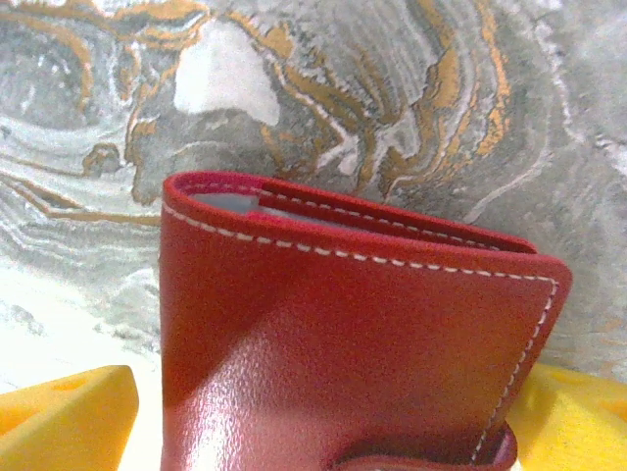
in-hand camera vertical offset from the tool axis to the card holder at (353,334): Up by 29 millimeters.
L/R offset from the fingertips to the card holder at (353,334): Right by 5 millimeters.
